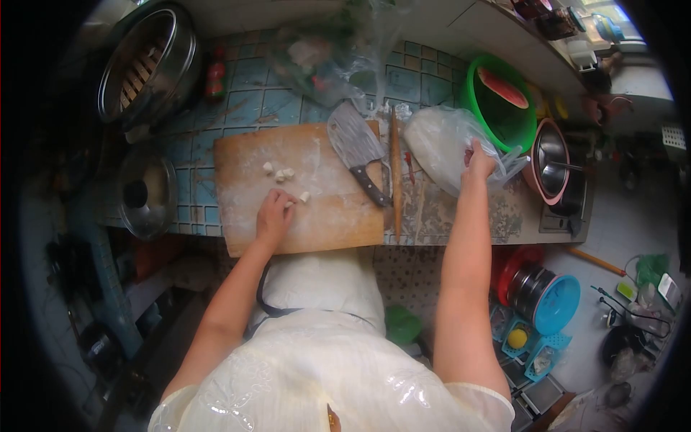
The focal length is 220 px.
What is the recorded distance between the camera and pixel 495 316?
4.290 ft

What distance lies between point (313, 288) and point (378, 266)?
3.400ft

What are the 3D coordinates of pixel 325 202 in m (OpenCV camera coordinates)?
(-0.075, -0.046, 0.503)

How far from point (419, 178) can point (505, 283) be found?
1.029 metres

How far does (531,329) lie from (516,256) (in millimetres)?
736

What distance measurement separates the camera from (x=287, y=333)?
246 millimetres

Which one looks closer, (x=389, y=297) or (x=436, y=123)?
(x=436, y=123)

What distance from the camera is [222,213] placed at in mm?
468

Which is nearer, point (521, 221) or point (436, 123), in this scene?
point (436, 123)

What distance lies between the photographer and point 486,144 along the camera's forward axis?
16.13 inches

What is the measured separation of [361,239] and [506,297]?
1163 millimetres

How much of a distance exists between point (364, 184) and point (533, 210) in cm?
68.9

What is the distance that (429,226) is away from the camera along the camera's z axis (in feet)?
1.929

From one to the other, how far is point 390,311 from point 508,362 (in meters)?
0.997

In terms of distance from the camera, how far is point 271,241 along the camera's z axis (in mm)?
424

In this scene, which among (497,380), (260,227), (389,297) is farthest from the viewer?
(389,297)

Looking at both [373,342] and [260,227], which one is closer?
[373,342]

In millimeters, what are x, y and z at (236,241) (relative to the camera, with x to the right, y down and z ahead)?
(-297, 44, 482)

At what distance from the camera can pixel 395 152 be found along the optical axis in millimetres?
502

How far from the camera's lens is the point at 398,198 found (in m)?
0.532

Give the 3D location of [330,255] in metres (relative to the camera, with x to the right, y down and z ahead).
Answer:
(-0.076, 0.087, 0.597)

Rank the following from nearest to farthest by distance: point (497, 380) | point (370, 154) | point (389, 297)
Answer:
point (497, 380) → point (370, 154) → point (389, 297)

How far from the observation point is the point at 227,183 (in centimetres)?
44.9
